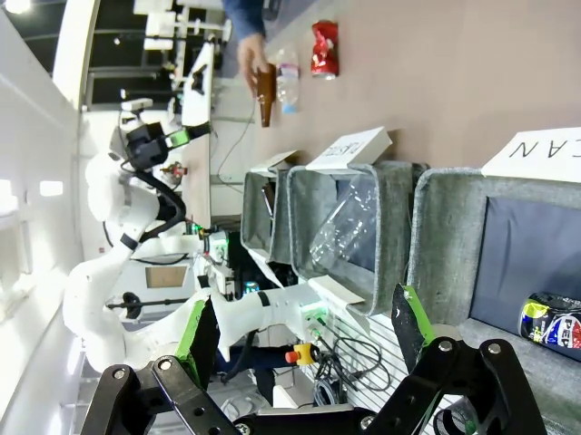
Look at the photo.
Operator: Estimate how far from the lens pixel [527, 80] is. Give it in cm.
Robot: 28.5 cm.
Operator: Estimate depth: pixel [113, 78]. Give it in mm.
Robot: 5021 mm.
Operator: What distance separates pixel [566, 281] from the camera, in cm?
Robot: 26.3 cm.
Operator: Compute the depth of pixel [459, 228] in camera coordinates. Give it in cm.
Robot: 37.6 cm.
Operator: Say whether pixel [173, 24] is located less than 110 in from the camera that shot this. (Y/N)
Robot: N.
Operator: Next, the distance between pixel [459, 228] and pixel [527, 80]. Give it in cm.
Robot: 20.5 cm.
